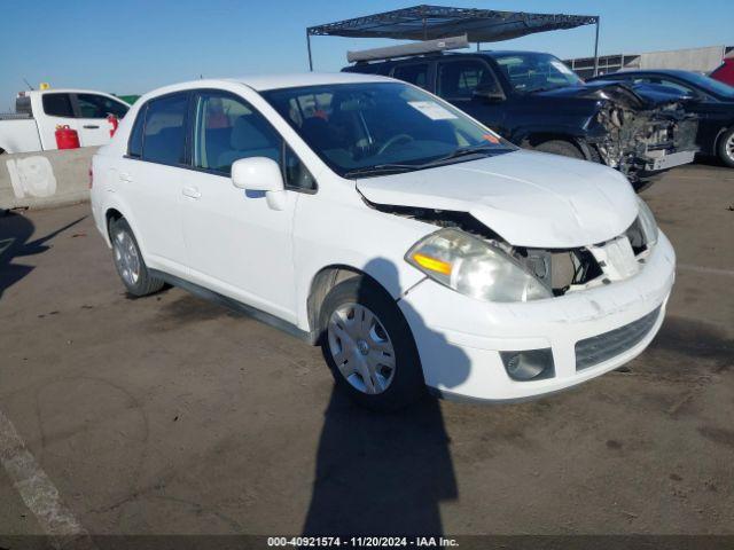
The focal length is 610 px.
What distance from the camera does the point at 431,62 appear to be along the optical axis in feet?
25.9

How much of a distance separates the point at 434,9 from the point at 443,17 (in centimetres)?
73

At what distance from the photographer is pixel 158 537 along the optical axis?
238 cm

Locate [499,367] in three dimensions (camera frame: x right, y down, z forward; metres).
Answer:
(0.56, 0.39, 2.56)

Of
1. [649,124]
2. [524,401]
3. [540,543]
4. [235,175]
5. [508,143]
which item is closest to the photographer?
[540,543]

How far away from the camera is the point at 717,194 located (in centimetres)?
783

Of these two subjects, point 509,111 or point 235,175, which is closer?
point 235,175

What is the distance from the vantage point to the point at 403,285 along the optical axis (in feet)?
8.81

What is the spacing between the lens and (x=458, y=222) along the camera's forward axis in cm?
288

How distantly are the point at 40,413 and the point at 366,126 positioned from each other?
249 centimetres

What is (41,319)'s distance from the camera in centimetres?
493

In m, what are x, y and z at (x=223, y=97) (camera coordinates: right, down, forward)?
(-0.91, -1.13, 3.86)

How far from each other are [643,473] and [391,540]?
3.67ft

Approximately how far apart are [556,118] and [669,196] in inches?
90.9

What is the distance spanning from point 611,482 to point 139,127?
4111mm

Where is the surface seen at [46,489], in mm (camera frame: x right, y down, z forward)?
(-1436, 963, 2719)

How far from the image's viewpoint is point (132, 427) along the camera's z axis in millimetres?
3191

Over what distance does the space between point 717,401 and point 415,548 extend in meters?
1.81

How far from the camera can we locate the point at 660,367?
346 centimetres

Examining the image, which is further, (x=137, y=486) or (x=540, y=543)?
(x=137, y=486)

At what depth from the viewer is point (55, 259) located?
678cm

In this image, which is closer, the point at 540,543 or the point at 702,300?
the point at 540,543

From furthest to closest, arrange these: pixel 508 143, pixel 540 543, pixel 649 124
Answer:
pixel 649 124
pixel 508 143
pixel 540 543
